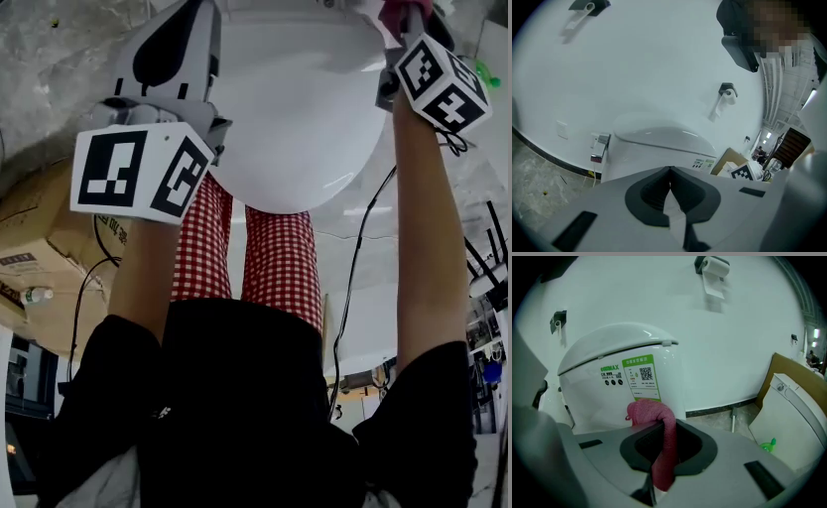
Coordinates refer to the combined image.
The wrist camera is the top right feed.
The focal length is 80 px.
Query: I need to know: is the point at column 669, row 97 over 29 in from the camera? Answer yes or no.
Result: No.
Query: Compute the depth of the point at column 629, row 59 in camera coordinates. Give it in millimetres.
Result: 280 mm.
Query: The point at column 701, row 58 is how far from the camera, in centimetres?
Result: 40.4 cm.
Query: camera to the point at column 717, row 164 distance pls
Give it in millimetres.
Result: 1066 mm.
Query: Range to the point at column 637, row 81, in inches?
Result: 13.2 in.
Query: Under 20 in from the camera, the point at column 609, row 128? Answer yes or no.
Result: Yes.
